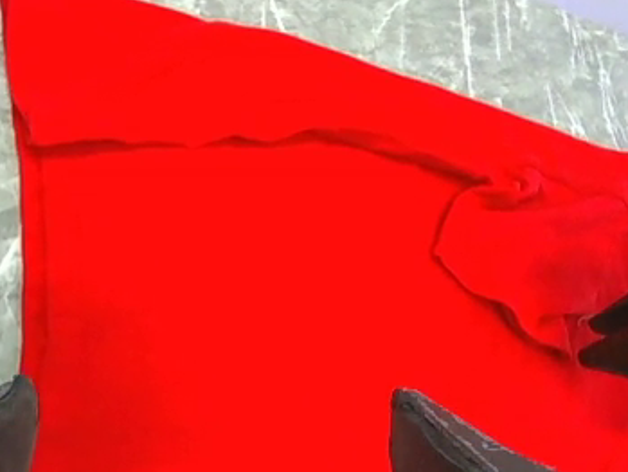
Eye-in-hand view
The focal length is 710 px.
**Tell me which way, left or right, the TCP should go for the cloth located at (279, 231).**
Pretty sure it's right.

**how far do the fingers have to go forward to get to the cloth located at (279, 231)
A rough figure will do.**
It's 22 centimeters.

